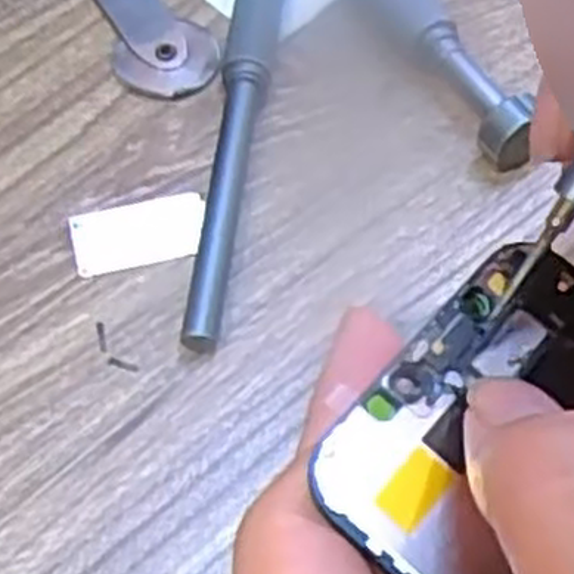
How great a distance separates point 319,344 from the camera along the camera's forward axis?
239mm

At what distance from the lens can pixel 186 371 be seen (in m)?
0.236

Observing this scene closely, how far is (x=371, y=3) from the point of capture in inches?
11.12

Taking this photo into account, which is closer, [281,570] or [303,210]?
[281,570]

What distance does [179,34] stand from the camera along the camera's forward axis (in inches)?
11.14

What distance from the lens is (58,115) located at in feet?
0.892

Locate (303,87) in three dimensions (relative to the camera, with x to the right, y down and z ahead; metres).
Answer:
(0.004, -0.052, 0.278)

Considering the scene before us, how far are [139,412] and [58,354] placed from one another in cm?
2.3

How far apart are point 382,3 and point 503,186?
6.1 cm

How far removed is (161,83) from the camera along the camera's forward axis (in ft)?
0.903

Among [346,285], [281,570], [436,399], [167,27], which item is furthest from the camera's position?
[167,27]

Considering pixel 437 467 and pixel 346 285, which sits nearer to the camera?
pixel 437 467

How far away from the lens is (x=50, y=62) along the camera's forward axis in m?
0.281

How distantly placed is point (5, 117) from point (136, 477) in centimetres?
10.3

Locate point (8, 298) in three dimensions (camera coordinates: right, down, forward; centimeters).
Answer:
(-6.3, 0.3, 24.5)

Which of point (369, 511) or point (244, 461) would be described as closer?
point (369, 511)

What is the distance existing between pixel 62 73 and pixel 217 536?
0.129 m

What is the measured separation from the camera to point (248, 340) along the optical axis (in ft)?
0.789

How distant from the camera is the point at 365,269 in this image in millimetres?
250

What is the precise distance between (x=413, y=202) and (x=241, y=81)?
2.05 inches

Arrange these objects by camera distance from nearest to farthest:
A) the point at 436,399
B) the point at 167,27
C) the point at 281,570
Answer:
the point at 281,570 → the point at 436,399 → the point at 167,27

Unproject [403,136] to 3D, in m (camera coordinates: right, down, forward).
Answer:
(0.029, -0.038, 0.270)

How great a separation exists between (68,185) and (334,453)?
4.51 inches
